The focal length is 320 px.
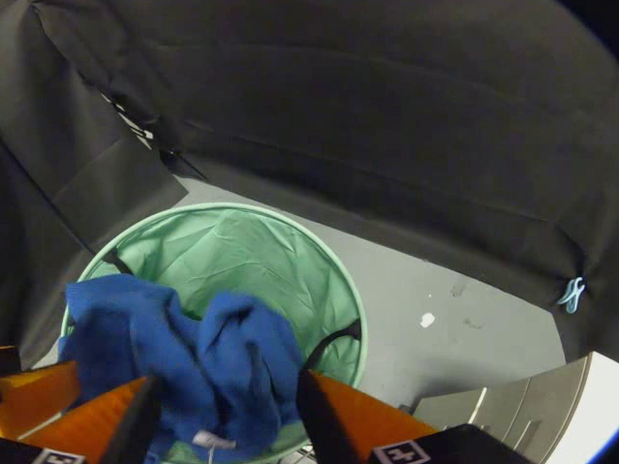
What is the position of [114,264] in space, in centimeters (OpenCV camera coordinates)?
(-29.2, 5.5, 39.9)

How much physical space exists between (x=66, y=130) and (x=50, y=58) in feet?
0.96

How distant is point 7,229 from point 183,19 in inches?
33.45

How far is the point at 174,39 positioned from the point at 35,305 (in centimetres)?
105.4

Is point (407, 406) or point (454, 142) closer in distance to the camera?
point (454, 142)

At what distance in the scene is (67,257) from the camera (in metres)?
0.79

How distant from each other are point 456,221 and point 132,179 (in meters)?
1.11

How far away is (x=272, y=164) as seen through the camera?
979 mm

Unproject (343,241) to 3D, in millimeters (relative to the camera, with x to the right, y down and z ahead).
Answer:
(125, 38, 1127)

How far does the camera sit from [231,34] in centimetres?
57.7

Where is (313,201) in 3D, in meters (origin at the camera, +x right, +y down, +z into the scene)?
(0.016, -0.121, 1.075)

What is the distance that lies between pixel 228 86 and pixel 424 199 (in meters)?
0.66

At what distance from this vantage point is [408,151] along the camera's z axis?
2.501 ft

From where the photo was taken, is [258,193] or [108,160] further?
[258,193]

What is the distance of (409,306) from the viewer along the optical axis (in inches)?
40.81

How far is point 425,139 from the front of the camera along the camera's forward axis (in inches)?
27.82

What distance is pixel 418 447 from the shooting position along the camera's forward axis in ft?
0.24

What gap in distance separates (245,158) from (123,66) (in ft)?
1.78

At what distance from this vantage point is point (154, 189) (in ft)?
3.42

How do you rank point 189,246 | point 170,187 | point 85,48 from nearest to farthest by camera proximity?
point 189,246
point 85,48
point 170,187

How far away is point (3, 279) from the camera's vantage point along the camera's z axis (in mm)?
591

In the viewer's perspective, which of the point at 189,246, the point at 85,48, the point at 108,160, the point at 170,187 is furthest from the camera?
the point at 170,187

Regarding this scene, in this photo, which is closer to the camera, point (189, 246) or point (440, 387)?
point (189, 246)
